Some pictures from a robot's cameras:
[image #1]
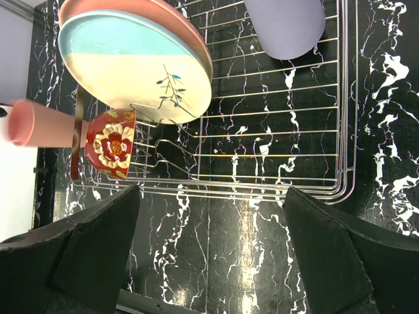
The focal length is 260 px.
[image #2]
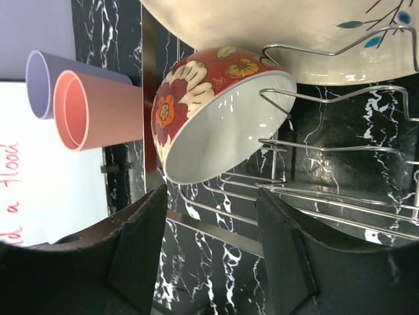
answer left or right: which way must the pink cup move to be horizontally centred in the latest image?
right
